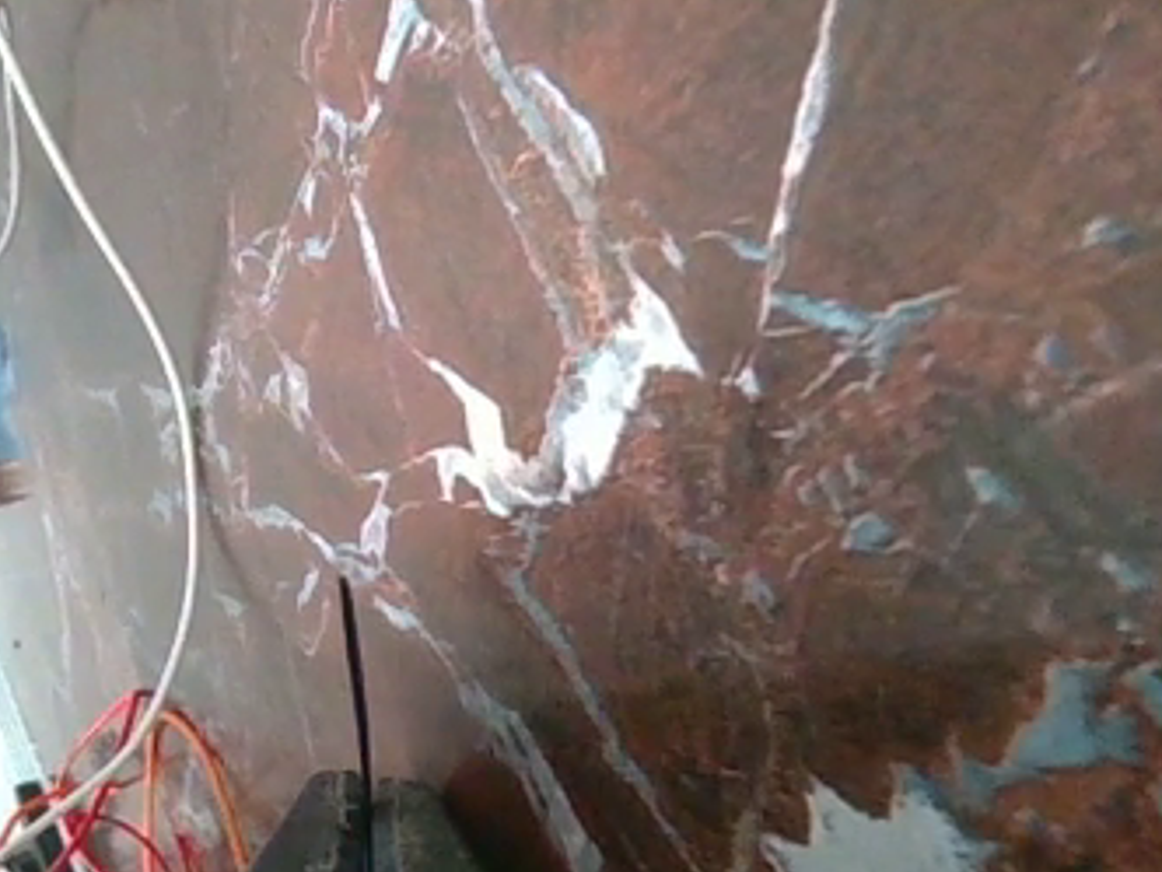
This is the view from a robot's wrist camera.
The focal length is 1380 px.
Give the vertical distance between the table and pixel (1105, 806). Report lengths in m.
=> 0.000
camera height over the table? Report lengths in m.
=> 0.051
